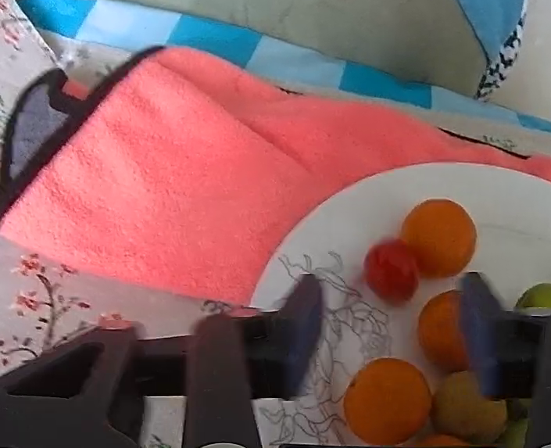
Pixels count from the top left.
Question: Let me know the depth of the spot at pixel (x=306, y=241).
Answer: About 22.8 centimeters.

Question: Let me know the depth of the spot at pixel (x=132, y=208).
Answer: About 23.0 centimeters.

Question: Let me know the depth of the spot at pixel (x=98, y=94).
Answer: About 24.2 centimeters.

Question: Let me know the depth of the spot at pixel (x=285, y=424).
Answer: About 18.7 centimeters.

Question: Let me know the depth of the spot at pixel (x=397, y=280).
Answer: About 21.4 centimeters.

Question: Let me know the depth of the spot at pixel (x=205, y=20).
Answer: About 36.0 centimeters.

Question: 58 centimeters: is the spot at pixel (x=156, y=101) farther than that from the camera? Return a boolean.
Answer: False

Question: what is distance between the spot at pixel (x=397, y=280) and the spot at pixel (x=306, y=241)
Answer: approx 3.8 centimeters

